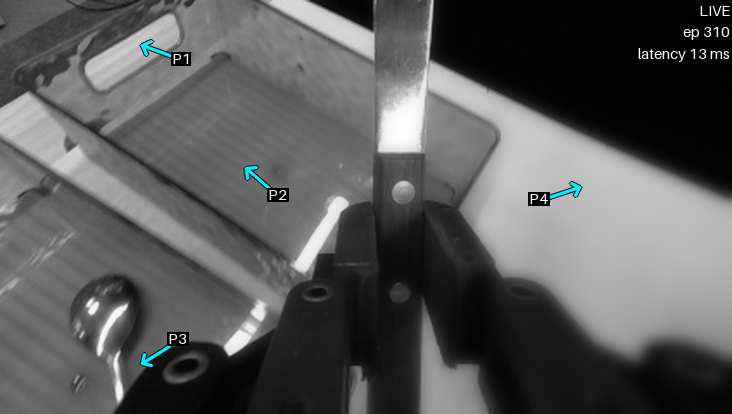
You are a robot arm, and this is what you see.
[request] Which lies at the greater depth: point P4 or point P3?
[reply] point P4
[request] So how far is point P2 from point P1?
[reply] approx. 117 mm
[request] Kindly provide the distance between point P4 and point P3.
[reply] approx. 355 mm
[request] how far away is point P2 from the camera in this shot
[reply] approx. 293 mm
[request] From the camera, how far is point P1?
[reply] approx. 278 mm
